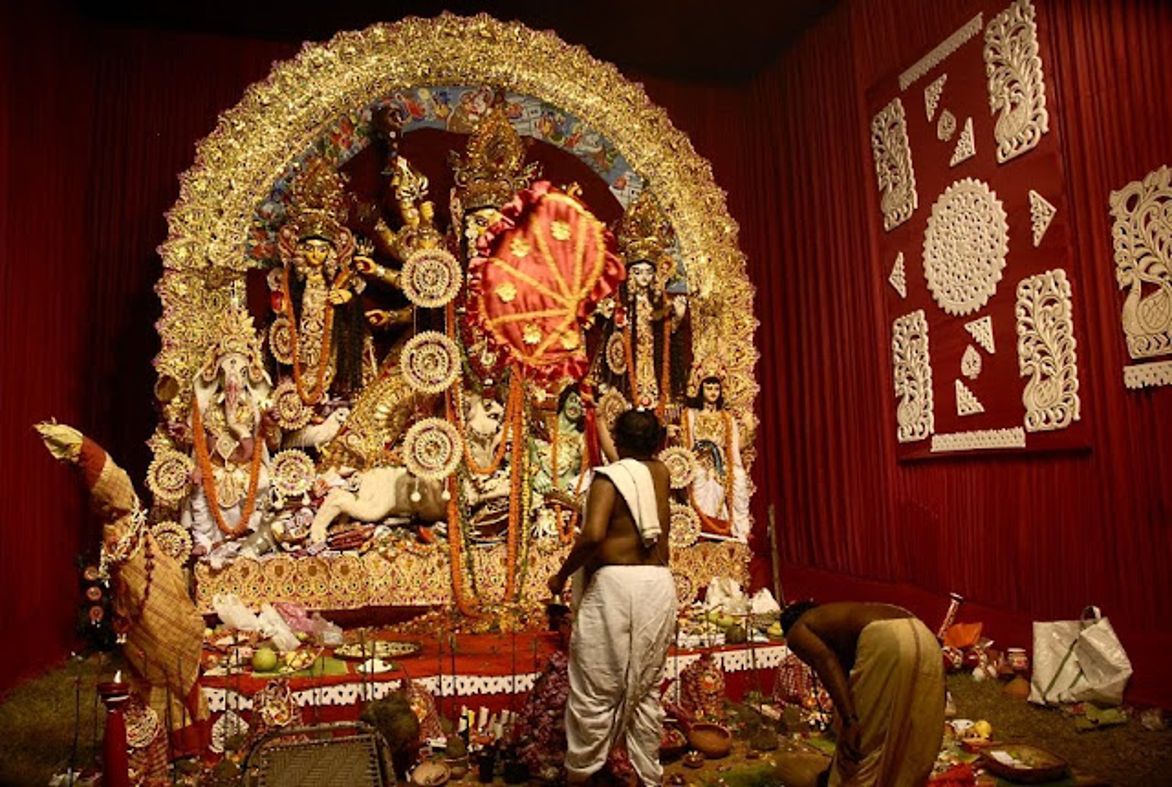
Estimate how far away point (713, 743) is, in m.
3.74
